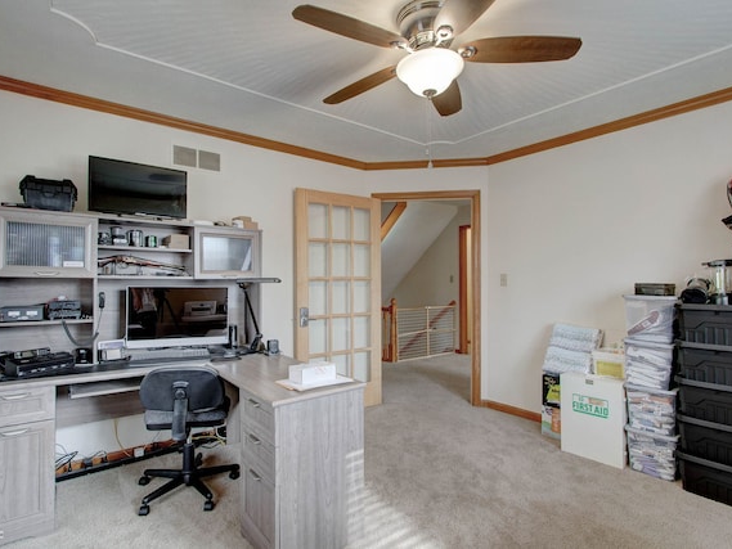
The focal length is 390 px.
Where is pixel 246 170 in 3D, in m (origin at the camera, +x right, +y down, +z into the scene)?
(-1.07, -0.93, 3.43)

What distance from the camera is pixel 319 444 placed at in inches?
71.0

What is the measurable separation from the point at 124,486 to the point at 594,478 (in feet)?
10.1

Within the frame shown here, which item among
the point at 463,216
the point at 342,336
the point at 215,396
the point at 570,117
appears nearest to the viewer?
the point at 215,396

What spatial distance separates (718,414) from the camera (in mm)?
2396

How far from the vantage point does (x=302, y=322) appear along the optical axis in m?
3.65

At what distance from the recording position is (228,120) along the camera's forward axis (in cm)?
310

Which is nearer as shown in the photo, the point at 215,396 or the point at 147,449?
the point at 215,396

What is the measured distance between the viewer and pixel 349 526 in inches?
74.9

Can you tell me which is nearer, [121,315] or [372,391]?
[121,315]

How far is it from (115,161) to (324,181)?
192 cm

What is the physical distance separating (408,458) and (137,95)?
128 inches

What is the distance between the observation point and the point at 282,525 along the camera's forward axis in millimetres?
1684

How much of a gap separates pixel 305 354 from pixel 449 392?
6.42 feet

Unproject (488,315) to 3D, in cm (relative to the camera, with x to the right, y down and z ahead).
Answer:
(129, 44, 416)

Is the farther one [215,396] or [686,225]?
[686,225]

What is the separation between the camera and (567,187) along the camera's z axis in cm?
354

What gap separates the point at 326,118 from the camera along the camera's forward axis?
3.11m

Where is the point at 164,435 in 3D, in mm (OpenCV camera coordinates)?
(-1569, 1248, 2970)

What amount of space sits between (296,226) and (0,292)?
215cm

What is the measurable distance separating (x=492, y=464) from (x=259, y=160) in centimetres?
314

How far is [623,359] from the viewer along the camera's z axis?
2.94 m

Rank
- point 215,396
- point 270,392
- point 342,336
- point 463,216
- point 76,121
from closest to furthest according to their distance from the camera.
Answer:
point 270,392 → point 215,396 → point 76,121 → point 342,336 → point 463,216
